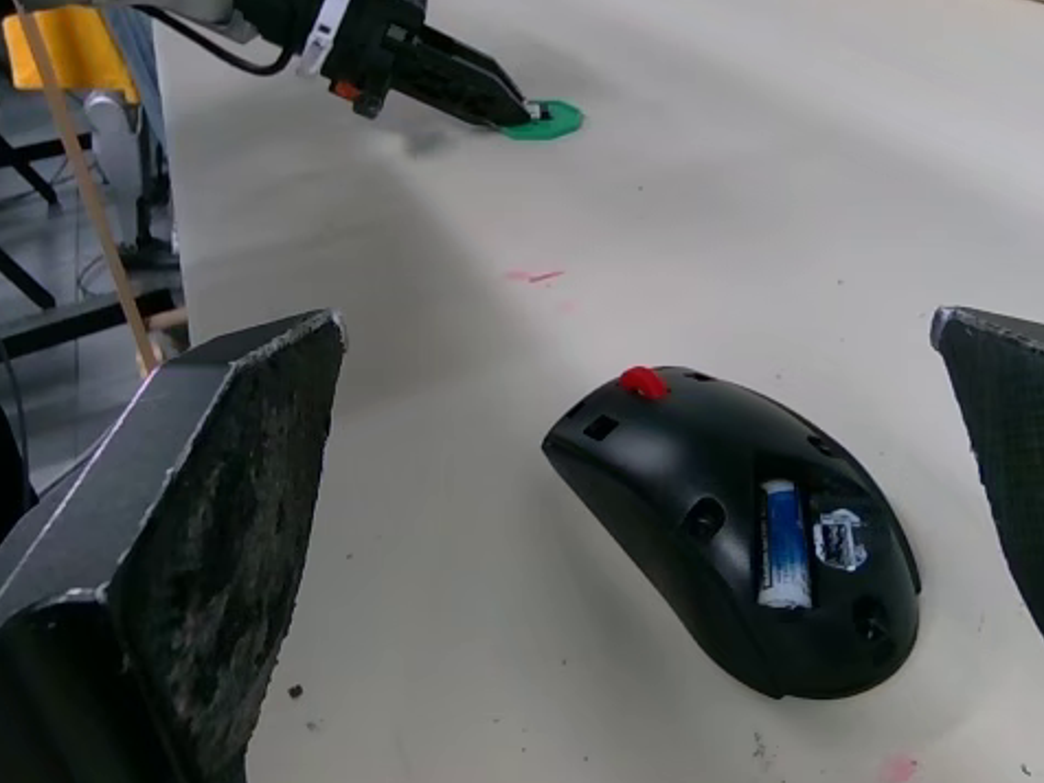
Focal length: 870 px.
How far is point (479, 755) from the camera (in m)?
0.183
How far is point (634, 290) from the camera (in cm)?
33.2
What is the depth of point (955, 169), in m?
0.410
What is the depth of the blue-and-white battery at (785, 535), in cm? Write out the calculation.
Physical size ≈ 3.0 cm
Endpoints: (785, 481), (785, 608)
Size in pixels = 608 − 481 = 127 px
Distance = focal length × physical size / size in pixels = 870 × 3.0 / 127 = 20.6 cm
